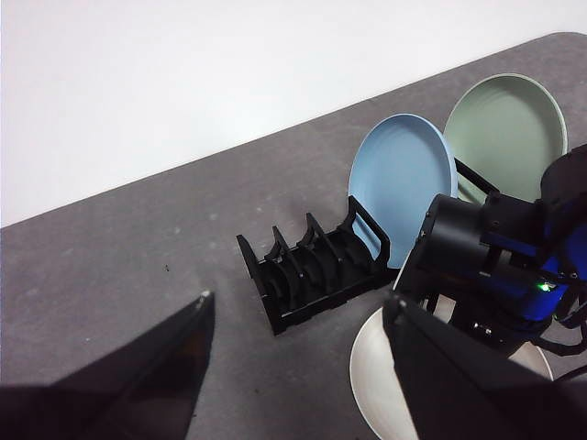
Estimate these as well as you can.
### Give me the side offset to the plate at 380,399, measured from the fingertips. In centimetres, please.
right: 8.6

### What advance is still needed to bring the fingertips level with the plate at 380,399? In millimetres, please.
240

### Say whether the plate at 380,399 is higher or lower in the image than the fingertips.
lower

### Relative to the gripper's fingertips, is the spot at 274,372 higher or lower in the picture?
lower

